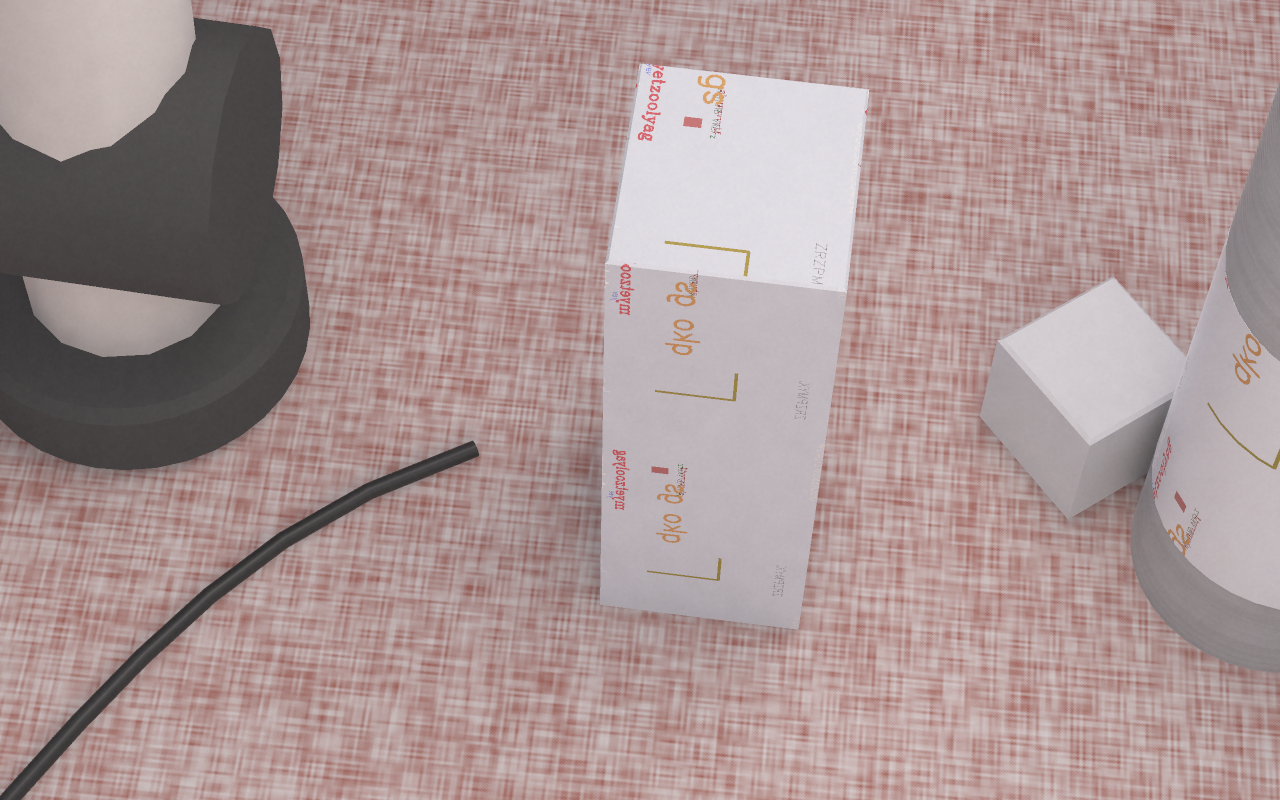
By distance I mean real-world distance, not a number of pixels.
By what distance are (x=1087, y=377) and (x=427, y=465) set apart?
0.218 m

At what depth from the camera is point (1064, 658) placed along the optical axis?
0.861 m

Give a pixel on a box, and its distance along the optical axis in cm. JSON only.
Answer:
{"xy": [723, 339], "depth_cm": 73.4}

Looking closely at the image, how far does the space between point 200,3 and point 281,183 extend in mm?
92

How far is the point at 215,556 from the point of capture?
0.875m

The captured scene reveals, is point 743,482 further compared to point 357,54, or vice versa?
point 357,54

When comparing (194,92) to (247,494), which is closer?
(194,92)

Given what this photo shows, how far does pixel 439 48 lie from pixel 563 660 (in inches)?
10.24

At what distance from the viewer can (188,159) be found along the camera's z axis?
31.13 inches

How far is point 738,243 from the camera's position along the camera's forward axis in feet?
2.348

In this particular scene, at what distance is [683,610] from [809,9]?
26.5 cm

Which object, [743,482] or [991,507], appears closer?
[743,482]

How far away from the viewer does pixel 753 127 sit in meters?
0.738

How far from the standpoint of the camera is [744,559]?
2.726 ft

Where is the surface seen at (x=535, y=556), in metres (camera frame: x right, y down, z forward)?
(-0.034, 0.051, 0.878)

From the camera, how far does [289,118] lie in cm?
97.7

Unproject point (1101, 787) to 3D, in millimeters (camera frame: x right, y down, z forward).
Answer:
(144, 121, 836)

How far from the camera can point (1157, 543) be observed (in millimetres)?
851
